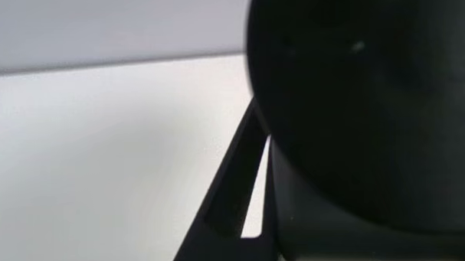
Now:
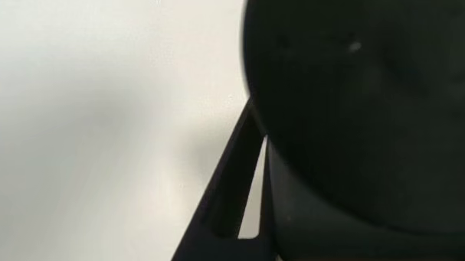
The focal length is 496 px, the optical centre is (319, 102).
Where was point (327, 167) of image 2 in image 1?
on the gripper
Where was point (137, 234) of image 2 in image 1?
out of view
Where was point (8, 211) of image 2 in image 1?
out of view
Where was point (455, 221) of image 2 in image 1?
on the gripper
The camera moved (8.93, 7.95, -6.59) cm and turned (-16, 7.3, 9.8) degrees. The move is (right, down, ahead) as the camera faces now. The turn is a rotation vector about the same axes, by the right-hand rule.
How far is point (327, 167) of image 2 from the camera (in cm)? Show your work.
Same point in image 1: it moves with the camera, so can't triangulate
Depth by eye ≈ 8.6 cm
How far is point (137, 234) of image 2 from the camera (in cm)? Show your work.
Same point in image 1: out of view, so can't triangulate
Depth by eye ≈ 38.9 cm
